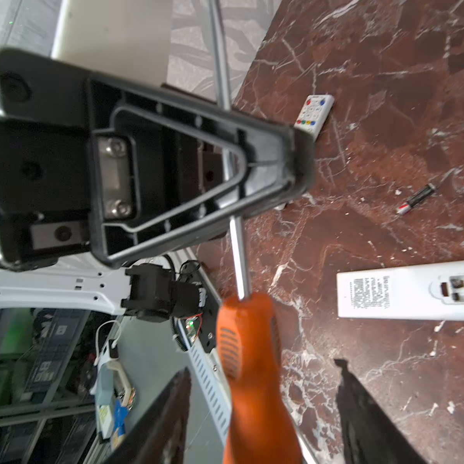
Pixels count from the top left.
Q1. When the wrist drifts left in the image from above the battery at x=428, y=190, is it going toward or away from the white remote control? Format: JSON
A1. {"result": "toward"}

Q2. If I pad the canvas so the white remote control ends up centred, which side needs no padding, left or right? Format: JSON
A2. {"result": "left"}

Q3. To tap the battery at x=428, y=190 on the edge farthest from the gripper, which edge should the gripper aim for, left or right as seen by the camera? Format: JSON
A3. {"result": "right"}

